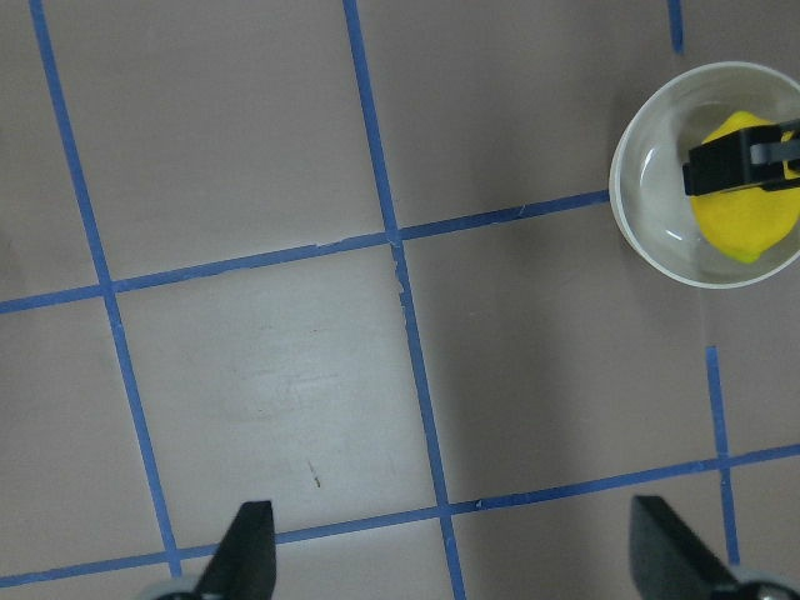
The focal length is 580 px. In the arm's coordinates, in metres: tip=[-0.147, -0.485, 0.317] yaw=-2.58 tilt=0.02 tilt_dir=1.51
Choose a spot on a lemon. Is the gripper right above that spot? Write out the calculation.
Lemon: at (743, 221)
Where the gripper would land: (423, 324)
Gap right in the image: about 0.222 m
Gap up in the image: about 0.081 m
Image right, in the arm's axes = (cos(yaw), sin(yaw)) = (cos(-2.58), sin(-2.58)) = (-0.846, -0.533)
Image up, in the arm's axes = (-sin(yaw), cos(yaw)) = (0.533, -0.846)
Move = gap right * image right + gap up * image up = 0.222 * (-0.846, -0.533) + 0.081 * (0.533, -0.846) = (-0.145, -0.187) m
Target = tip + move = (-0.147, -0.485) + (-0.145, -0.187) = (-0.292, -0.672) m
Length of the move = sqrt((-0.145)^2 + (-0.187)^2) = 0.237 m
Lined up (within 0.02 m)? 0.237 >= 0.02, so no
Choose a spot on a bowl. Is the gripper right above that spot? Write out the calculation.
Bowl: at (651, 206)
Where the gripper would land: (423, 324)
Gap right in the image: about 0.181 m
Gap up in the image: about 0.094 m
Image right, in the arm's axes = (cos(yaw), sin(yaw)) = (cos(-2.58), sin(-2.58)) = (-0.846, -0.533)
Image up, in the arm's axes = (-sin(yaw), cos(yaw)) = (0.533, -0.846)
Move = gap right * image right + gap up * image up = 0.181 * (-0.846, -0.533) + 0.094 * (0.533, -0.846) = (-0.103, -0.176) m
Target = tip + move = (-0.147, -0.485) + (-0.103, -0.176) = (-0.250, -0.661) m
Length of the move = sqrt((-0.103)^2 + (-0.176)^2) = 0.204 m
Lined up (within 0.02 m)? 0.204 >= 0.02, so no
